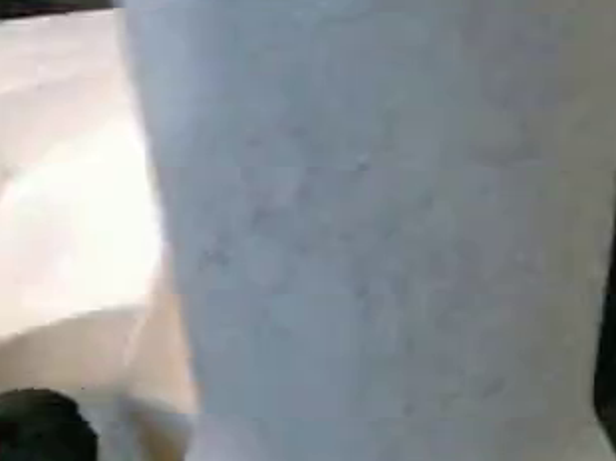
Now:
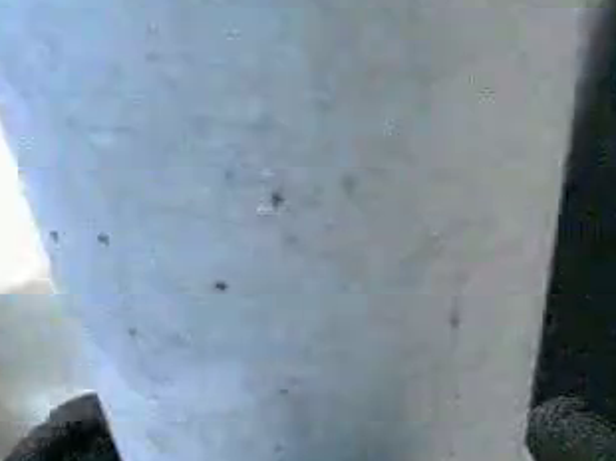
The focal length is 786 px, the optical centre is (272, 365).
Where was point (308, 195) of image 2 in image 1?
moved
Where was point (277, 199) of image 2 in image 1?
moved
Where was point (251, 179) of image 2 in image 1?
moved
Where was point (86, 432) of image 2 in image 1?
on the gripper
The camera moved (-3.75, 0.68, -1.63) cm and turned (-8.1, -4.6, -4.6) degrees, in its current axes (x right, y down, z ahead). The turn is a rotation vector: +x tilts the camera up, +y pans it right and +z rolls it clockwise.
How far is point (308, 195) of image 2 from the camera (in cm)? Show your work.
Match in image 1: it moved, so can't triangulate
Depth by eye ≈ 5.0 cm
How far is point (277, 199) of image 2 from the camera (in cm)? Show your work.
Match in image 1: it moved, so can't triangulate
Depth by eye ≈ 5.0 cm
